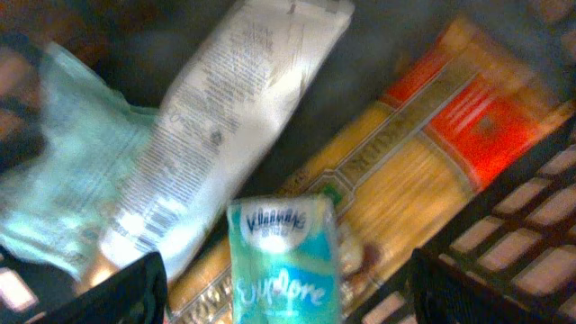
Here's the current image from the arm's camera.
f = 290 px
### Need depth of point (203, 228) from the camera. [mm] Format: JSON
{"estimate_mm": 163}

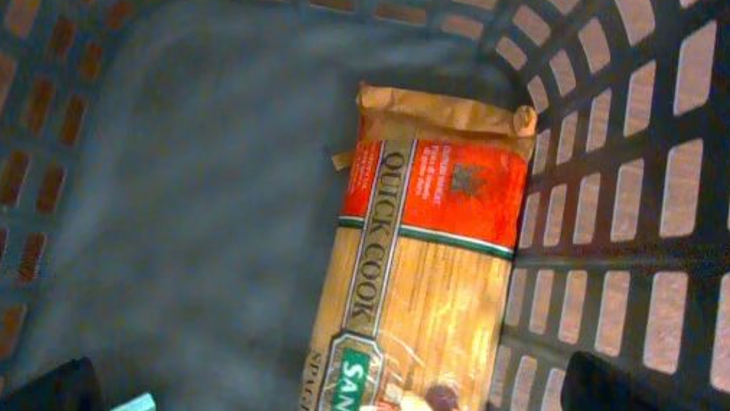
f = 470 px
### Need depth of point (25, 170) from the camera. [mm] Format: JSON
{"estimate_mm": 229}

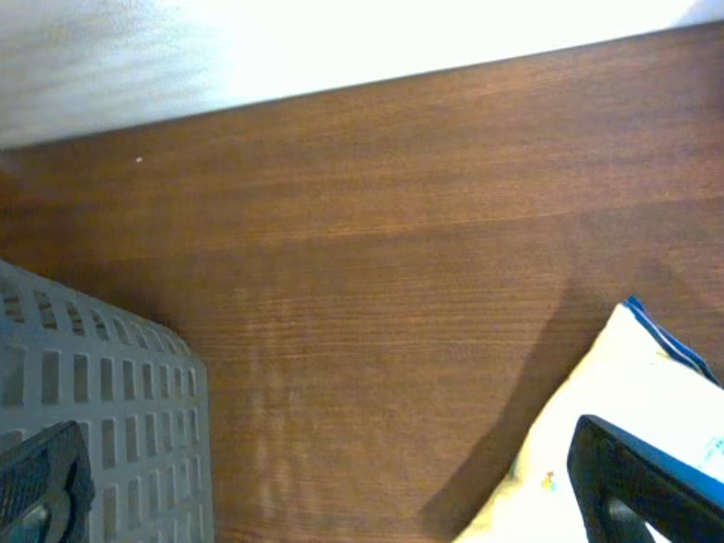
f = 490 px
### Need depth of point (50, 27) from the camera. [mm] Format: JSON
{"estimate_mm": 383}

